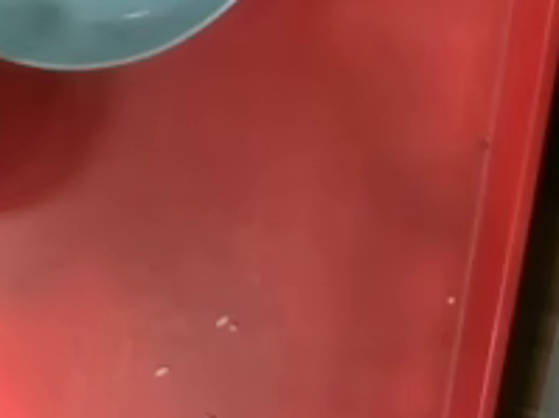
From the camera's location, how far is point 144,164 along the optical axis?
0.316 meters

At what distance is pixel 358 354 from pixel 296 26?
111 millimetres

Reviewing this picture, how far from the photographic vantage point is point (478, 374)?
285 mm

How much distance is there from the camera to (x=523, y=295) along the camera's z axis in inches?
11.10

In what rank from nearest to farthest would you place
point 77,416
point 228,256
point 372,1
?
point 372,1 < point 228,256 < point 77,416

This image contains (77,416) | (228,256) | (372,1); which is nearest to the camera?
(372,1)

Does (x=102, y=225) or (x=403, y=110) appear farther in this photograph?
(x=102, y=225)

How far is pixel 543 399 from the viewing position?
28.8 centimetres

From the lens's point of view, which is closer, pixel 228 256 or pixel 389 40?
pixel 389 40

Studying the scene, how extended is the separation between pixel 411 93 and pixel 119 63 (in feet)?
0.296

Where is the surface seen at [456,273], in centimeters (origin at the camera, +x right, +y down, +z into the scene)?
(5.6, 2.0, 28.8)

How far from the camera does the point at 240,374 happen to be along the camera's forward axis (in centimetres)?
32.8

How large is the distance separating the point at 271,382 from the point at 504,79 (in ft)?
0.443

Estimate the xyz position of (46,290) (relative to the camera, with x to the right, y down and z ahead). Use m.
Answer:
(-0.087, 0.030, 0.347)

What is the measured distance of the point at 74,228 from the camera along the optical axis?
0.334 meters

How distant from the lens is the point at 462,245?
0.285 metres

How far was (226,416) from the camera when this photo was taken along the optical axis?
33.5cm

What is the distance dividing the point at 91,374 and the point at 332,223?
0.389 ft

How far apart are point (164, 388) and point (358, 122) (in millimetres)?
128

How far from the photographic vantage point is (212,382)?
0.333 meters

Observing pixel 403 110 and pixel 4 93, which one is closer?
pixel 403 110

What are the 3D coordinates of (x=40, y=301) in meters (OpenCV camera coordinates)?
(-0.090, 0.035, 0.349)

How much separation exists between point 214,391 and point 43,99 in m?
0.121
